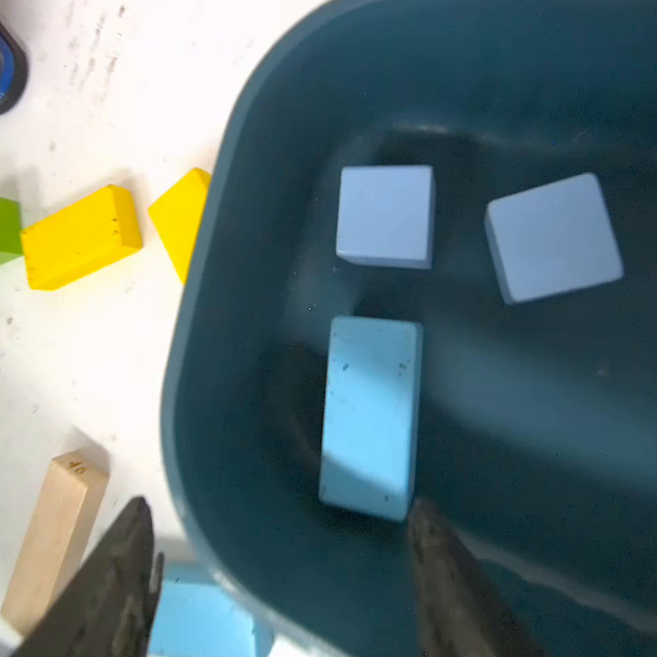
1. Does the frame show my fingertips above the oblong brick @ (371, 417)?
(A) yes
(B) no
B
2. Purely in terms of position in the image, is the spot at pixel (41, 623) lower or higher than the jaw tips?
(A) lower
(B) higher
A
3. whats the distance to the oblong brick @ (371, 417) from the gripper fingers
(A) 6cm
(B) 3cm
A
